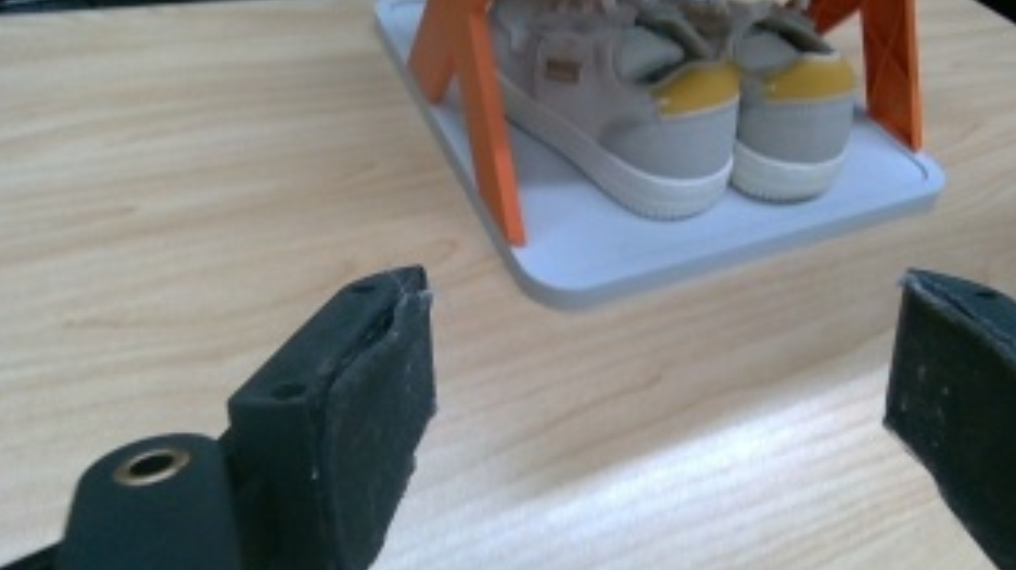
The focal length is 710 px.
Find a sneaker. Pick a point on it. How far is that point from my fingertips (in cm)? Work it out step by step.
Where the fingertips would meet: at (660, 314), depth ~ 11.2 cm
Sneaker: at (617, 86), depth ~ 29.1 cm
Ahead = object depth - fingertip depth = 29.1 - 11.2 = 17.9 cm
Right of the fingertips ~ -0.1 cm
Down from the fingertips ~ -8.4 cm
Distance = sqrt(ahead**2 + right**2 + down**2) = sqrt(17.9**2 + (-0.1)**2 + (-8.4)**2) = 19.8 cm
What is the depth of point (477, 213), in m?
0.313
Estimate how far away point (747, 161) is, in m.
0.323
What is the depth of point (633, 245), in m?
0.302
